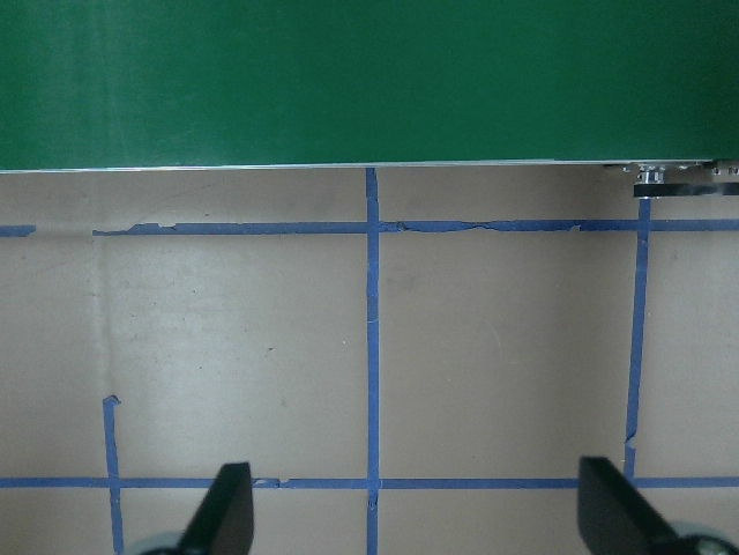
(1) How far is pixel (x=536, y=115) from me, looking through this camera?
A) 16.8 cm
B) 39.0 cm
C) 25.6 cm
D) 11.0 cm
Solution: B
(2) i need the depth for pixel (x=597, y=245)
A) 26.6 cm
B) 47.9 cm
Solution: B
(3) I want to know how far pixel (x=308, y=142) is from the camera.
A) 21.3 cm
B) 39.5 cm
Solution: B
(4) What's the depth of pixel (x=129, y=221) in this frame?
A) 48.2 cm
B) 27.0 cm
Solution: A
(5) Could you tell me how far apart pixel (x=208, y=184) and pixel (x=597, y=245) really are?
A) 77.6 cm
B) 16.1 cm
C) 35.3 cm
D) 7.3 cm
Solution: C
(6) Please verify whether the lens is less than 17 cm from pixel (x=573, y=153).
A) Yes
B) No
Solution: B
